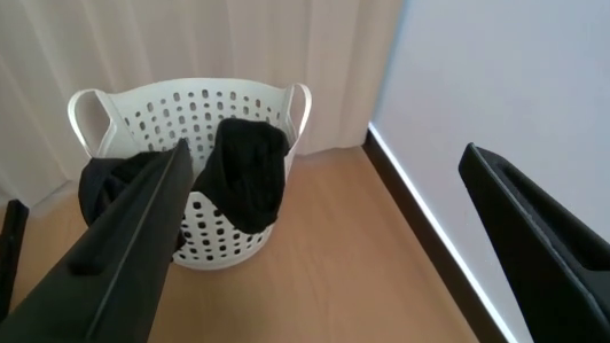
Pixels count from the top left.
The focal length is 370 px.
Input: Can you tell how much farther the camera is from the point at (x=255, y=60) than from the point at (x=224, y=126)?
Output: 6.3 in
Input: What's the distance to the point at (x=386, y=194) from the camera position?
Output: 42.4 in
Input: Which is the far one, the point at (x=538, y=162) or the point at (x=14, y=151)?
Output: the point at (x=14, y=151)
